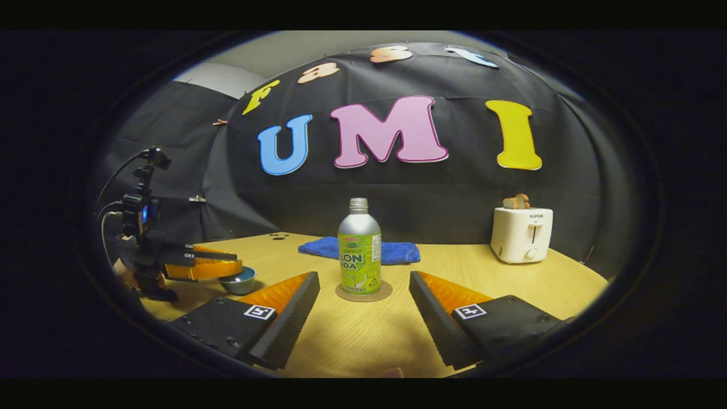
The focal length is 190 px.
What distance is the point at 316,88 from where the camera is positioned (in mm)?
537

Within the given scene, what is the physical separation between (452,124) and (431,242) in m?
0.434

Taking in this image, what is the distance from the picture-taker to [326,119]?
1.826ft

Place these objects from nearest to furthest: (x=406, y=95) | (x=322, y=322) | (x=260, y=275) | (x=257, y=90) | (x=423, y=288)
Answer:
(x=423, y=288) < (x=322, y=322) < (x=260, y=275) < (x=406, y=95) < (x=257, y=90)

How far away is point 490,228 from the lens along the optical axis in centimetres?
47.7

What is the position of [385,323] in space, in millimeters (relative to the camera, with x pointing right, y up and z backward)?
(28, -174, -196)

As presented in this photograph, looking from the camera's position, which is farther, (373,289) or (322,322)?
(373,289)

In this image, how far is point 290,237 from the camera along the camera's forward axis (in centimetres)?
70.5

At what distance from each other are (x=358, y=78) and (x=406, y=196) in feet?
1.682

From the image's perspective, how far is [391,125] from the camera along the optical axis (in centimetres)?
49.6

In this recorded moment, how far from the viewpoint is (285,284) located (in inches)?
4.67

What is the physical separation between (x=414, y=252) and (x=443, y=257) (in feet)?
0.278

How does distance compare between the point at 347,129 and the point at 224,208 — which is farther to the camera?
the point at 224,208

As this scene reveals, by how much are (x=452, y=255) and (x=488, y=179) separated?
0.910ft

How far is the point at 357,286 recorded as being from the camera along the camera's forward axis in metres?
0.263

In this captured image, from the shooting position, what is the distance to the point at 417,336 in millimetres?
161

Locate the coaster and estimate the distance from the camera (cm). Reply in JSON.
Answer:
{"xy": [364, 297], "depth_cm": 26.6}

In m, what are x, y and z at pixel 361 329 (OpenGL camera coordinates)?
(-0.004, -0.176, -0.185)
